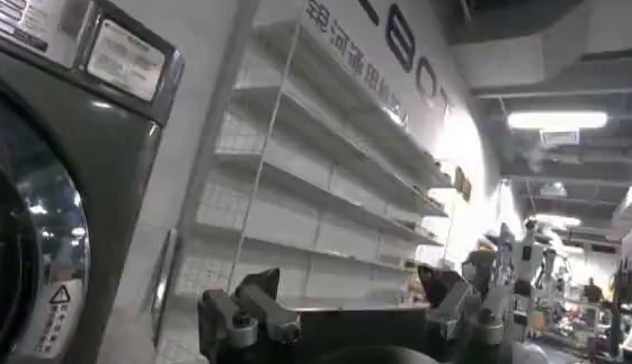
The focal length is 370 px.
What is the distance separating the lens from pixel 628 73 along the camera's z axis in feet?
9.075

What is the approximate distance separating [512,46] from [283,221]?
7.748 ft

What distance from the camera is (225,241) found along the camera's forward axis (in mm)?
1510

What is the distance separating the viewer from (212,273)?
149.3 centimetres

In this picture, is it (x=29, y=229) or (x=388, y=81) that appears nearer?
(x=29, y=229)

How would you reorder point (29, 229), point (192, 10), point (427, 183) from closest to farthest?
1. point (29, 229)
2. point (192, 10)
3. point (427, 183)

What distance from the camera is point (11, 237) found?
17.98 inches

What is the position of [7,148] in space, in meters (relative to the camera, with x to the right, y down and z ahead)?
(-0.355, -0.039, 0.437)

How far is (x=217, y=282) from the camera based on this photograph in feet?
4.978

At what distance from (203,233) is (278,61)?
81.1 cm

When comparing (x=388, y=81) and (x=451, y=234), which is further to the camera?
(x=451, y=234)

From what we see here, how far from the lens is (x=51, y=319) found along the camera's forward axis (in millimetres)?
463

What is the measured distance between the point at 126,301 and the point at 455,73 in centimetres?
306.7

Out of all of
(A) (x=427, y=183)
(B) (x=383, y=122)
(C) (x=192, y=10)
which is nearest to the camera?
(C) (x=192, y=10)

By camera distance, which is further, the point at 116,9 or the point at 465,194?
the point at 465,194

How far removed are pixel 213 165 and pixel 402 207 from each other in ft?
5.459

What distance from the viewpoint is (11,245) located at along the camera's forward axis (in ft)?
1.503

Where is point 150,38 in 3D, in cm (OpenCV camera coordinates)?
(-24.7, -21.4, 56.2)

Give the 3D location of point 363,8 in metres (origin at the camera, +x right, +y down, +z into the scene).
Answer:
(0.280, -1.017, 2.151)

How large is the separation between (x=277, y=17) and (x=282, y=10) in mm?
50

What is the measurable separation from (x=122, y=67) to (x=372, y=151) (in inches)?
75.38

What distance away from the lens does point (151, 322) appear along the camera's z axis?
4.339ft

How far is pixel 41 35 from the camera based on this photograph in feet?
1.480
